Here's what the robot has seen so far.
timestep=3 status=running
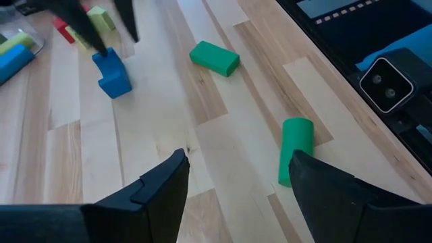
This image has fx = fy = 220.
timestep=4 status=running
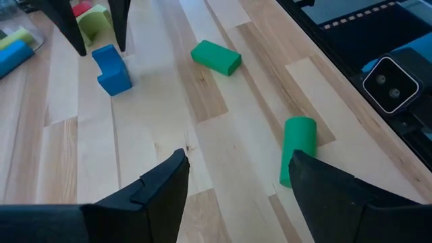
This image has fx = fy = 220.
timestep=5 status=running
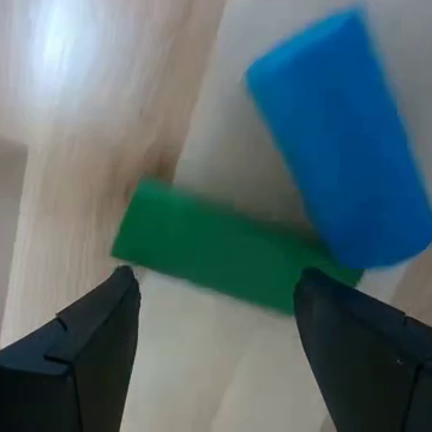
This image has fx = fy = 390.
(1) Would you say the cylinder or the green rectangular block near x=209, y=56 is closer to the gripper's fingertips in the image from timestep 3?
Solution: the cylinder
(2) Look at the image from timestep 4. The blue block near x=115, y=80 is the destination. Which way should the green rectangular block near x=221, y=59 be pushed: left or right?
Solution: left
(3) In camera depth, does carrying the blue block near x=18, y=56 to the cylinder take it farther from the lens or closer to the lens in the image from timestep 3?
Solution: closer
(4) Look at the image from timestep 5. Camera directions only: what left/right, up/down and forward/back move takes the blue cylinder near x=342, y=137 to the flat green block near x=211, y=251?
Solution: left by 2.9 cm, down by 2.9 cm, forward by 2.6 cm
